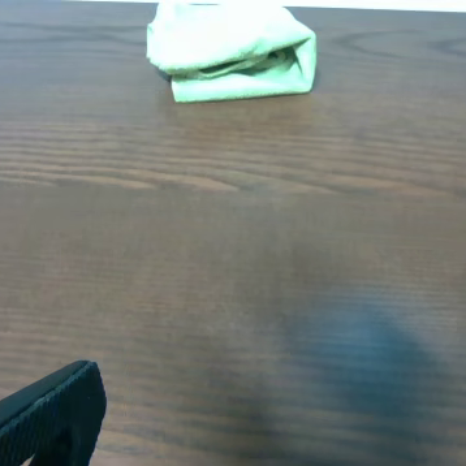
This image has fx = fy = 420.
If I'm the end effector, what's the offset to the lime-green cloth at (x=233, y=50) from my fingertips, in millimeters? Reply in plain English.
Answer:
In the tool frame, the lime-green cloth is offset from the fingertips by 51 mm to the left, 56 mm up and 322 mm forward.
